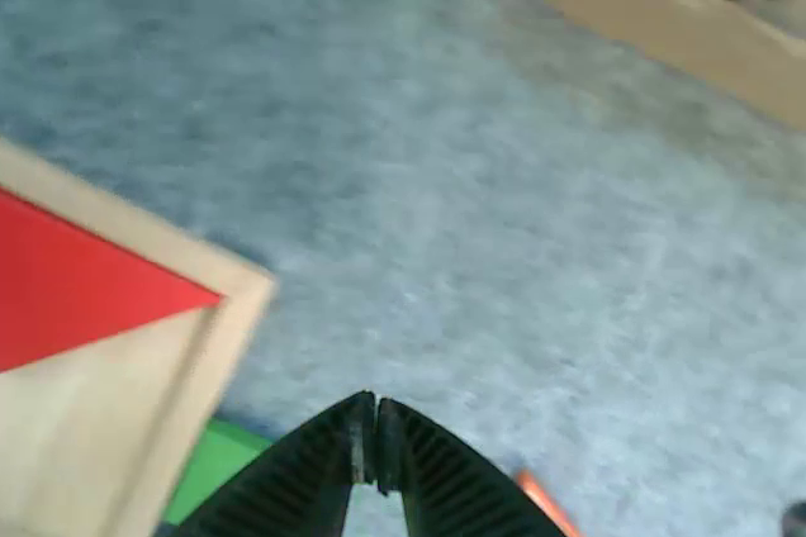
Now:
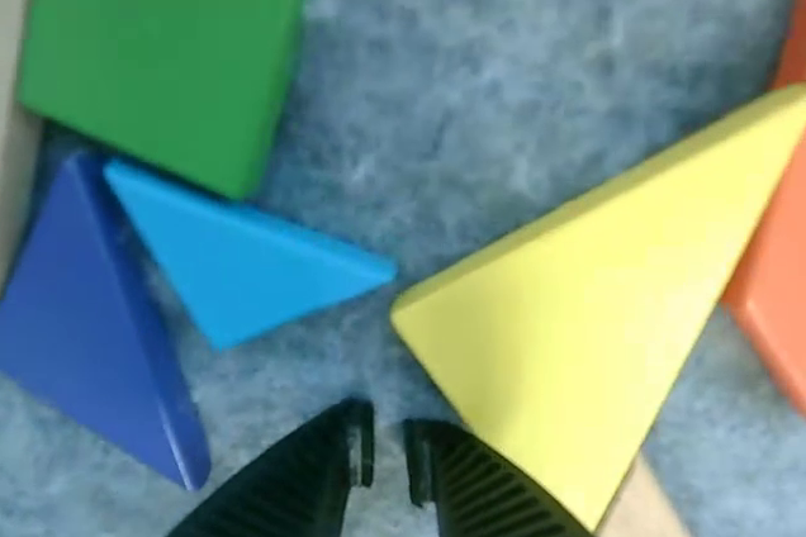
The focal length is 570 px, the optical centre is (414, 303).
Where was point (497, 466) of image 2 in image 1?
on the gripper
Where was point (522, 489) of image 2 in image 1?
on the gripper
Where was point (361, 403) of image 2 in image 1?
on the gripper
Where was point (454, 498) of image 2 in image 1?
on the gripper
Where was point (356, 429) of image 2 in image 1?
on the gripper
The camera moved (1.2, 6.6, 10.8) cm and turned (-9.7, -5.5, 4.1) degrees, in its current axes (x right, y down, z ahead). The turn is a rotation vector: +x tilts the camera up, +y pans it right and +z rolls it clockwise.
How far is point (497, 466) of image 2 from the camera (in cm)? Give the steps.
In image 1: it moves with the camera, so can't triangulate
Depth by eye ≈ 10.2 cm
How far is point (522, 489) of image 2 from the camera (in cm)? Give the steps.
In image 1: it moves with the camera, so can't triangulate
Depth by eye ≈ 9.6 cm
